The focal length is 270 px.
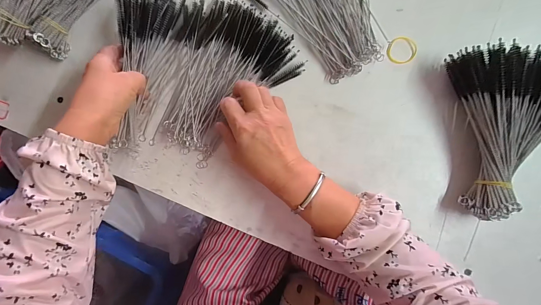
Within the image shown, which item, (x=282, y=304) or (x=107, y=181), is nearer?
(x=107, y=181)

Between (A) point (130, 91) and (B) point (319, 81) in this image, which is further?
(B) point (319, 81)

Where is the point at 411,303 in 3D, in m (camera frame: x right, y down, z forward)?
(0.126, 0.135, 0.254)

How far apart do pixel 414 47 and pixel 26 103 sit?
54.2 centimetres

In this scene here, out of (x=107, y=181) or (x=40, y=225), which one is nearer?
(x=40, y=225)

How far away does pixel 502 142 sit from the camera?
347 mm

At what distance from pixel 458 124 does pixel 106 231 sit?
2.109ft

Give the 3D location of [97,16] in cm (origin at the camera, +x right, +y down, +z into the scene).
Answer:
(-24.1, -18.8, 36.9)

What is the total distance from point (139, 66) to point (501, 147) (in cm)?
45.2

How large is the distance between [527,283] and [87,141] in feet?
1.850

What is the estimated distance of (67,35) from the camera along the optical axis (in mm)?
355

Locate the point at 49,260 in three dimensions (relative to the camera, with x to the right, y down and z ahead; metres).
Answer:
(-0.202, 0.098, 0.234)

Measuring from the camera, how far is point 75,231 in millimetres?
262

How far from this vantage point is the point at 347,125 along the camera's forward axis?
38.3 centimetres

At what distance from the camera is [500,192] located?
1.115 feet

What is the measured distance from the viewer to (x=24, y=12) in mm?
310

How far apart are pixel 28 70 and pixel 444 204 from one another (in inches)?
23.47

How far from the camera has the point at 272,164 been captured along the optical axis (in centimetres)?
30.5

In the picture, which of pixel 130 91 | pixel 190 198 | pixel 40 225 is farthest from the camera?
pixel 190 198

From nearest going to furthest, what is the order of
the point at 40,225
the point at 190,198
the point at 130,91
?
the point at 40,225 < the point at 130,91 < the point at 190,198

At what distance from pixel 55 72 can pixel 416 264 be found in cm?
49.7

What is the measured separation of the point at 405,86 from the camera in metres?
0.387

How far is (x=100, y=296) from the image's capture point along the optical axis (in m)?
0.681
